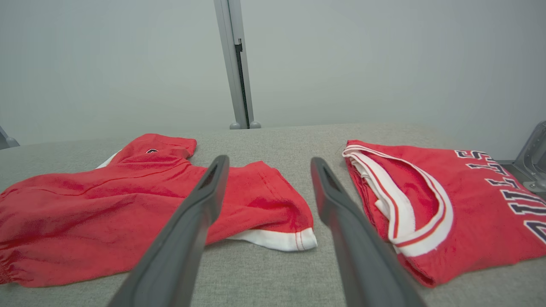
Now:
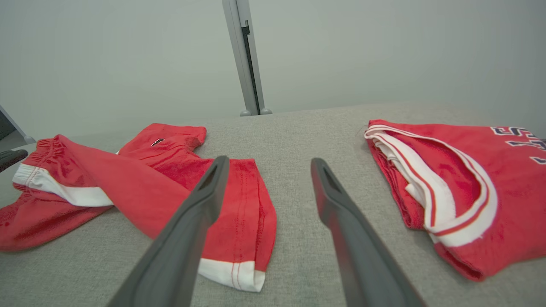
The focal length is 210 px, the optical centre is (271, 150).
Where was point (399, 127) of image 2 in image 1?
[373, 147]
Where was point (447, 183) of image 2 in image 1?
[410, 200]
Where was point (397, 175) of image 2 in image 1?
[368, 191]
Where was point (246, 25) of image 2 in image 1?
[239, 43]
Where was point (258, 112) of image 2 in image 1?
[247, 125]
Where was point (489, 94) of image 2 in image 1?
[462, 117]
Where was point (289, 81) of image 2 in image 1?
[278, 97]
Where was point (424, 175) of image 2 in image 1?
[391, 192]
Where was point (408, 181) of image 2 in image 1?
[377, 197]
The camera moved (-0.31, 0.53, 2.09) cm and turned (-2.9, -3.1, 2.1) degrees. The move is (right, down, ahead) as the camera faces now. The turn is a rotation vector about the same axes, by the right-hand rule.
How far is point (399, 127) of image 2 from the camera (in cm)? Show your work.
In image 1: (373, 147)
Lens distortion: small
Corrected for the turn = (373, 147) rotated by (2.9, 3.1, -2.1) degrees = (387, 132)
Parallax in x = 387 - 399 = -12 px
Pixels from centre = 387 - 271 = 116 px
Depth = (focal length * move right - pixels from centre * move ahead) / parallax = (210 * (-0.31) - 116 * 2.09) / (-12) = (-65.1 - 242.44) / (-12) = -307.54 / (-12) = 25.6 cm
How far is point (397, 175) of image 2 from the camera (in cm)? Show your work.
In image 1: (368, 191)
Lens distortion: small
Corrected for the turn = (368, 191) rotated by (2.9, 3.1, -2.1) degrees = (383, 177)
Parallax in x = 383 - 397 = -14 px
Pixels from centre = 383 - 271 = 112 px
Depth = (focal length * move right - pixels from centre * move ahead) / parallax = (210 * (-0.31) - 112 * 2.09) / (-14) = (-65.1 - 234.08) / (-14) = -299.18 / (-14) = 21.4 cm
